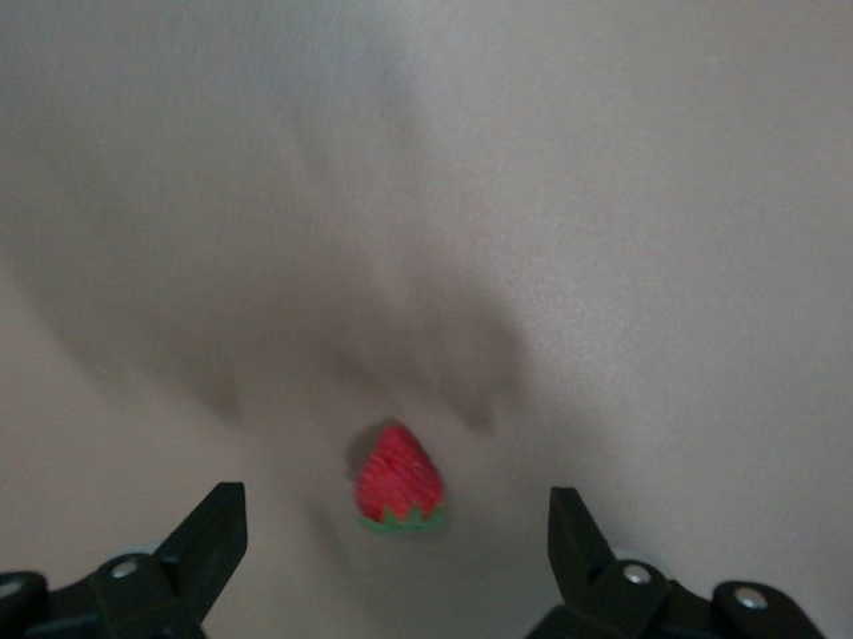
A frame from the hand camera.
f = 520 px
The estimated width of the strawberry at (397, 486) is 1.2 inches.
